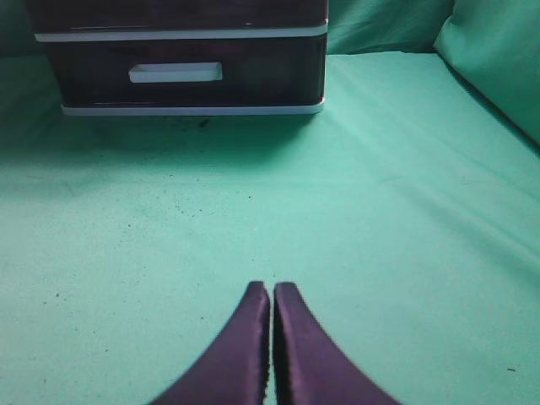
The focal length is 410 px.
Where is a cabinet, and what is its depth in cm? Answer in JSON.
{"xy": [317, 64], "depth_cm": 46.2}
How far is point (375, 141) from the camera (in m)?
0.429
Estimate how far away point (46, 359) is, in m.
0.250
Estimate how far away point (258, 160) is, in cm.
41.3
